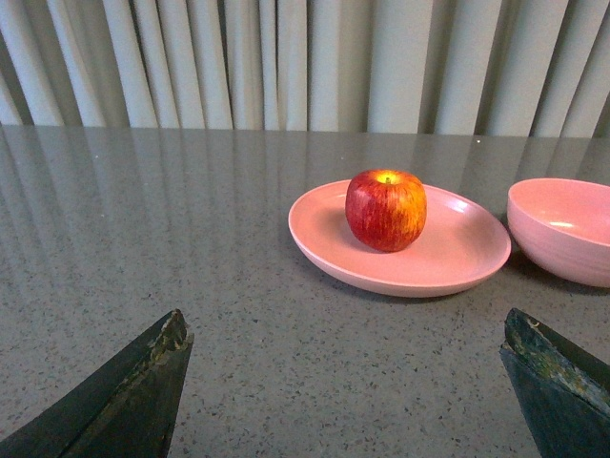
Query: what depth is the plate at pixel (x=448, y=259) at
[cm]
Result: 33.3
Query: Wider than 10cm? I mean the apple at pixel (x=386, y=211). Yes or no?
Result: no
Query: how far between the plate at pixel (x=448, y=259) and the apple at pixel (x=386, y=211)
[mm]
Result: 76
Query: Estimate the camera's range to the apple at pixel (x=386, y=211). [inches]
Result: 12.2
